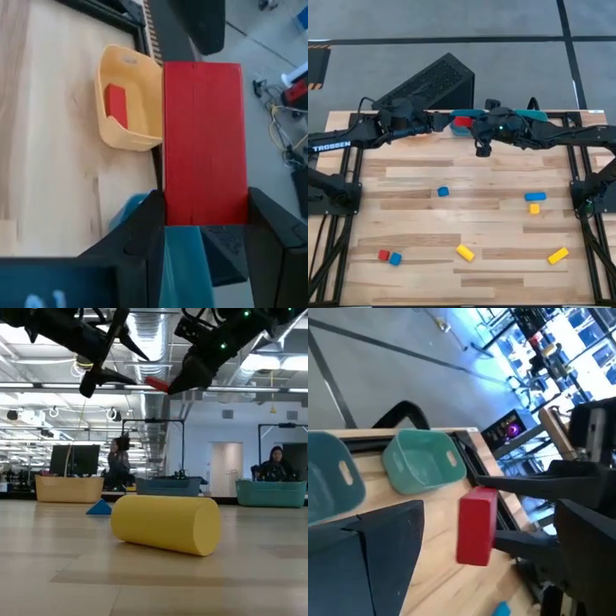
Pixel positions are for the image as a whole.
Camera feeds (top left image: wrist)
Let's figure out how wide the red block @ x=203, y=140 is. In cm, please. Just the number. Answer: 3
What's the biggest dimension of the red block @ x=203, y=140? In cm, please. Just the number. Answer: 6
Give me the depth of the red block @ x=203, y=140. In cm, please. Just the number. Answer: 10
